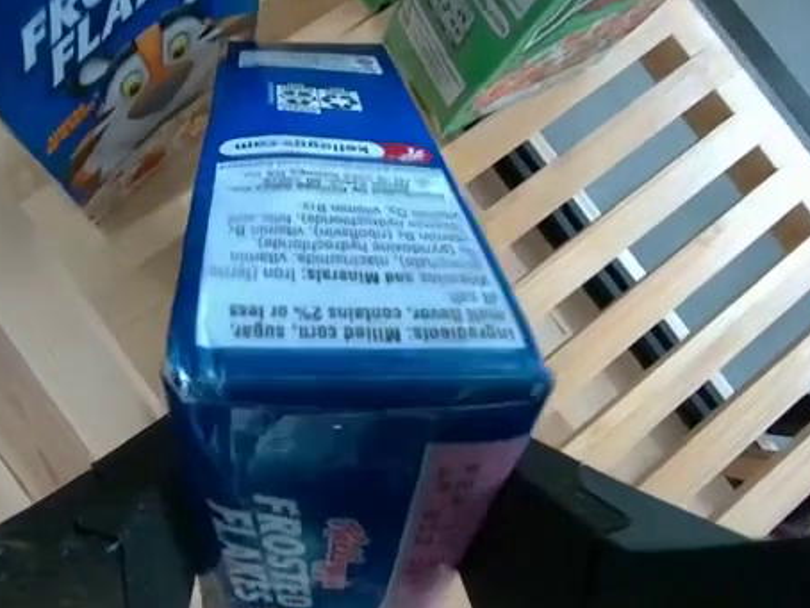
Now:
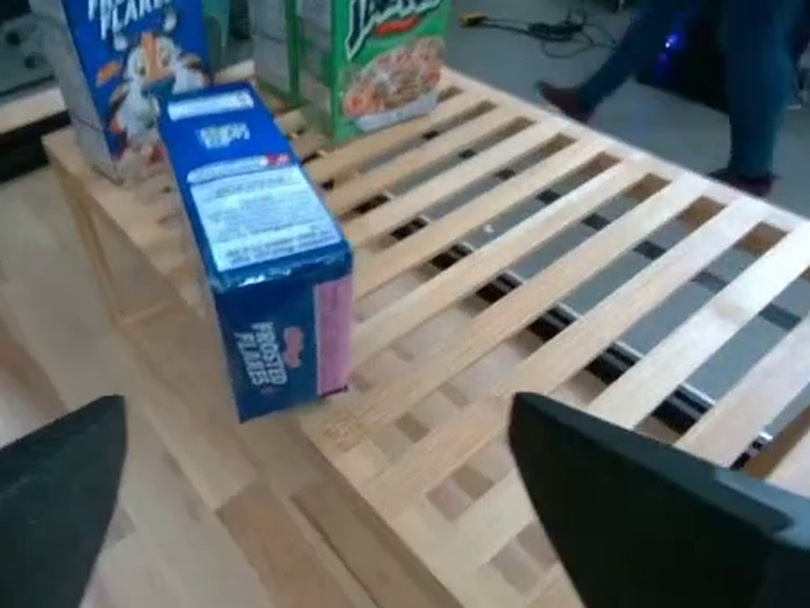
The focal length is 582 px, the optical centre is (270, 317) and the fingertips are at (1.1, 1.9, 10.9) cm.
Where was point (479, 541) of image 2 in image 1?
out of view
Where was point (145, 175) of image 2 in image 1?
[128, 190]
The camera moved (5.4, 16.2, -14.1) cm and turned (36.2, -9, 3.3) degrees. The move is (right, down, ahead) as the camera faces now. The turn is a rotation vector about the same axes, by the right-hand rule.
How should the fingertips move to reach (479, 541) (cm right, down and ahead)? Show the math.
Same point in image 1: out of view, so can't triangulate
Depth by eye ≈ 17.7 cm
Right of the camera = (x - centre x) × depth / focal length = (479 - 270) × 17.7 / 582 = 6.4 cm
Down from the camera = (y - centre y) × depth / focal length = (541 - 317) × 17.7 / 582 = 6.8 cm
From the fingertips = (right, down, depth) - fingertips = (6.4, 6.8, 17.7) - (1.1, 1.9, 10.9) = (5.3, 4.9, 6.8) cm
Between the fingers? no
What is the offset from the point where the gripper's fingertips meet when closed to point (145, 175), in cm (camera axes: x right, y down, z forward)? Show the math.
Same point in image 1: (128, 190)
Lens distortion: small
Without the rotation = (128, 190) rotated by (-36.2, 9, -3.3) degrees = (222, 580)
Parallax in y = 580 - 175 = 405 px
Pixels from centre = 580 - 317 = 263 px
Depth = (focal length × move down - pixels from centre × move ahead) / parallax = (582 × 16.2 - 263 × (-14.1)) / 405 = (9428.4 - (-3708.3)) / 405 = 13136.7 / 405 = 32.4 cm
Right of the camera = (x - centre x) × depth / focal length = (145 - 270) × 32.4 / 582 = -7.0 cm
Down from the camera = (y - centre y) × depth / focal length = (175 - 317) × 32.4 / 582 = -7.9 cm
From the fingertips = (right, down, depth) - fingertips = (-7.0, -7.9, 32.4) - (1.1, 1.9, 10.9) = (-8.1, -9.8, 21.5) cm
Between the fingers? no
